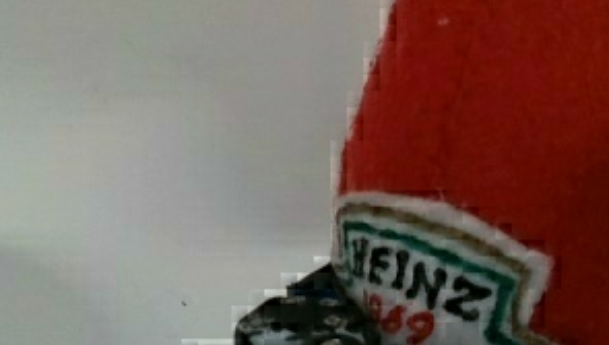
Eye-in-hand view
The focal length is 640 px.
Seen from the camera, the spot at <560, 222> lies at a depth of 10.5 cm.
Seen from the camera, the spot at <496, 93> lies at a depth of 10.4 cm.
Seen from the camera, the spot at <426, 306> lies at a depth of 11.2 cm.
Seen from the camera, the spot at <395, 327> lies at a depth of 11.6 cm.
